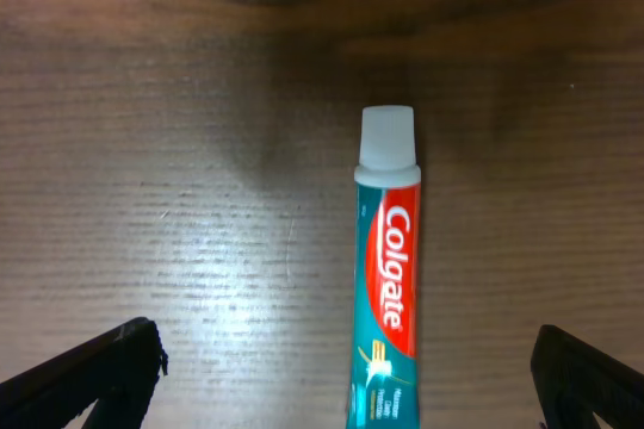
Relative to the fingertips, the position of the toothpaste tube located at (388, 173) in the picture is higher.
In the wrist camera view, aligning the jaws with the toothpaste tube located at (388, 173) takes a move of 15mm to the right and 32mm up.
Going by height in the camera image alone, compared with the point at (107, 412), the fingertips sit higher.
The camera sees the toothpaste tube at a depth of 121mm.
